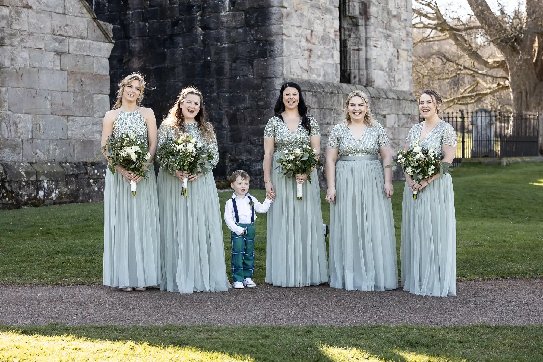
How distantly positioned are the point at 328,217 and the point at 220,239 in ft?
17.8

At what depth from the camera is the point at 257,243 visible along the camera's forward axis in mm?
10102

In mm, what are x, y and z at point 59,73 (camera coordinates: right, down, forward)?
(-3674, -1864, 12875)

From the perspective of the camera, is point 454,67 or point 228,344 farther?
point 454,67

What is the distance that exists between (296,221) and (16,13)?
746 centimetres

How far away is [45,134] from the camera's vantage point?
1266 centimetres

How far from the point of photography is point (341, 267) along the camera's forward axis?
7.23 m

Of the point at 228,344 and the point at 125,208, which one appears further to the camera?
the point at 125,208

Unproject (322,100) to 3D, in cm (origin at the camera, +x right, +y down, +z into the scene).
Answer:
(107, -168, 1549)

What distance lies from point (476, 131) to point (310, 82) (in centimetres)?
1139

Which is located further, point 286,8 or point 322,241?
point 286,8

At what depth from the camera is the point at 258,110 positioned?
15094mm

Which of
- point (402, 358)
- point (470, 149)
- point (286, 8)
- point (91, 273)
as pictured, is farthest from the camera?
point (470, 149)

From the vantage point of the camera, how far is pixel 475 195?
14.9 m

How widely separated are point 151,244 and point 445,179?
2.82 metres

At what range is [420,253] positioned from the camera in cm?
696

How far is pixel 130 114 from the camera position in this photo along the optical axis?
7.11 m

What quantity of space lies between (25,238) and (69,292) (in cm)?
328

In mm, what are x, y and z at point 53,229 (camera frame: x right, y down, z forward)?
(-3064, 677, 10484)

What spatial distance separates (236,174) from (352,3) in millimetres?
10732

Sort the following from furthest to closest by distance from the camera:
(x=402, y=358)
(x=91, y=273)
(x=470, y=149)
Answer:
(x=470, y=149) > (x=91, y=273) > (x=402, y=358)

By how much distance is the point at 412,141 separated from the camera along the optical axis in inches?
278

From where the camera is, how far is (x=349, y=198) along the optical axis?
23.5 feet
